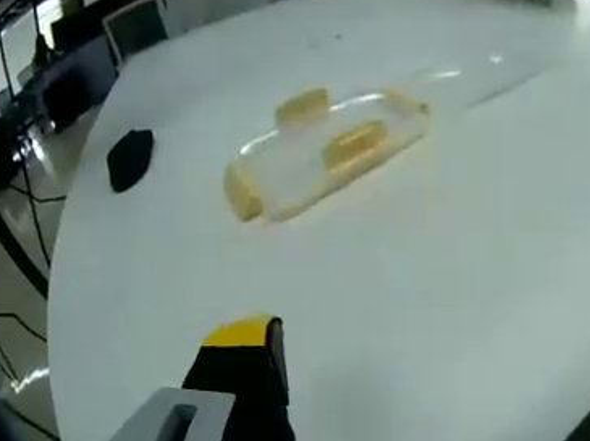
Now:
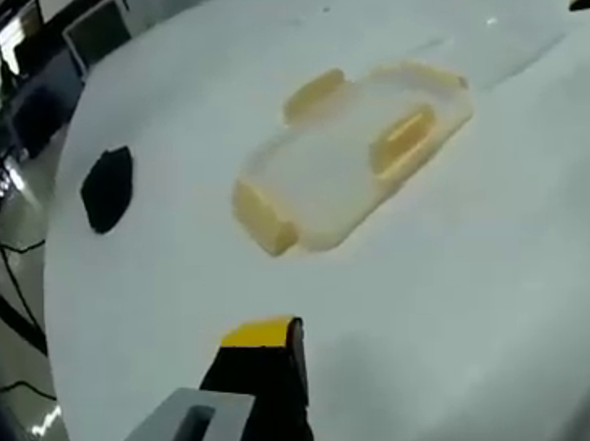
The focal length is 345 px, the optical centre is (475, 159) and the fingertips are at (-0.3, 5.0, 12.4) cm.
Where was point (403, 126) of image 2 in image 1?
[352, 136]
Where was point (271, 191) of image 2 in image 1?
[249, 173]
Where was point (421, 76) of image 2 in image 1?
[390, 100]
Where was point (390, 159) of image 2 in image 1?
[339, 159]
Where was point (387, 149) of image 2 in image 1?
[336, 151]
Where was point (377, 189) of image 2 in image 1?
[329, 181]
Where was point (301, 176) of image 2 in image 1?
[277, 167]
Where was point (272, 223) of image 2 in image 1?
[245, 197]
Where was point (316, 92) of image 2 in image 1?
[301, 104]
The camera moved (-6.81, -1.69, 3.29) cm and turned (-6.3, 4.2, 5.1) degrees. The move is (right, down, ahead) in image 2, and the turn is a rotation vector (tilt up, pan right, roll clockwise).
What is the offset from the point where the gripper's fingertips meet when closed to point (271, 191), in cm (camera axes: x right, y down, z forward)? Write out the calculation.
Same point in image 1: (249, 173)
Lens distortion: too large to triangulate
Depth: about 20.4 cm
Right of the camera: about -13.9 cm
Down from the camera: about 2.1 cm
From the fingertips = (right, down, depth) - fingertips = (-13.9, 2.1, 20.4) - (-0.3, 5.0, 12.4) = (-13.6, -2.9, 8.0) cm
Would the fingertips close on that exact spot? no
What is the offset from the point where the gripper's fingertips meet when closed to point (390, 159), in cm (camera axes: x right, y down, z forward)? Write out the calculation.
Same point in image 1: (339, 159)
Lens distortion: too large to triangulate
Depth: about 20.0 cm
Right of the camera: about -5.1 cm
Down from the camera: about 0.0 cm
From the fingertips = (right, down, depth) - fingertips = (-5.1, 0.0, 20.0) - (-0.3, 5.0, 12.4) = (-4.8, -5.0, 7.6) cm
Would the fingertips close on that exact spot? no
